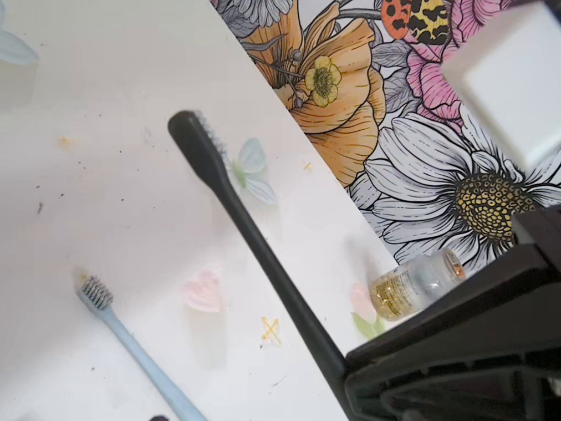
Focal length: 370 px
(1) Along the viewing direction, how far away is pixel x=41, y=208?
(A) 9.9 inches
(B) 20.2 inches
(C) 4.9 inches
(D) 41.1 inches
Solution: A
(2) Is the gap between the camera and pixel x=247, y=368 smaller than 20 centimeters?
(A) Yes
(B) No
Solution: B
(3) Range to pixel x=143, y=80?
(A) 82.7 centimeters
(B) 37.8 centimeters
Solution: B
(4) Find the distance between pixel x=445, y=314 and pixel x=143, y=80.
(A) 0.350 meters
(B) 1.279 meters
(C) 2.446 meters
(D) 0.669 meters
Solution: A
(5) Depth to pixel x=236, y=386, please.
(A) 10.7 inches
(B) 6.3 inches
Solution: A
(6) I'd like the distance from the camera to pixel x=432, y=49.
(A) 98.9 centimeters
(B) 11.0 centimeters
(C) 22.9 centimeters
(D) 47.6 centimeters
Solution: D
